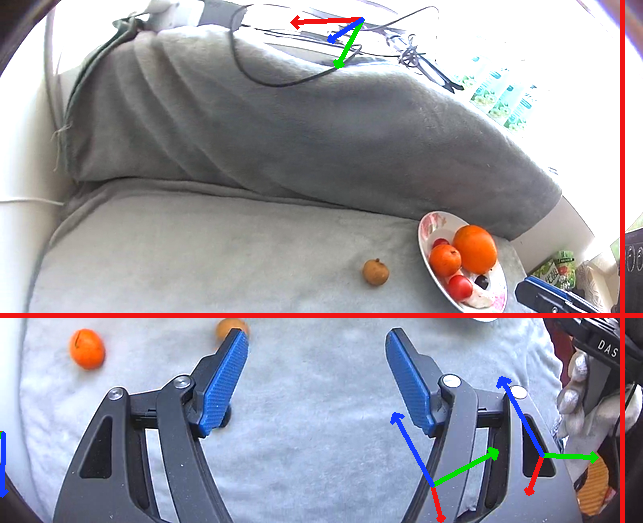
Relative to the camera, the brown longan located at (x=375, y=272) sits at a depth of 25.8 cm.
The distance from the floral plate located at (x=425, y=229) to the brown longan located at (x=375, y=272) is 12.0 cm.
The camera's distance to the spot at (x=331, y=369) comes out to 21.1 cm.
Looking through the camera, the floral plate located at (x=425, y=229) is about 31.5 cm away.
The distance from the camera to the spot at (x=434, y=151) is 24.5 cm.
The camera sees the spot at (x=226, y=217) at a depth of 26.7 cm.
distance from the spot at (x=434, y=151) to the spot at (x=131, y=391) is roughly 39.5 cm
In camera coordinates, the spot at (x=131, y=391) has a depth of 14.6 cm.
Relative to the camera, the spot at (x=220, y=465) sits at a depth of 13.8 cm.
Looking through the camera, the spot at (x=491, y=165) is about 26.6 cm away.
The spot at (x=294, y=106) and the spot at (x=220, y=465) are 30.5 cm apart.
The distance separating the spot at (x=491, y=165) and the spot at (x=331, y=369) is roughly 34.0 cm.
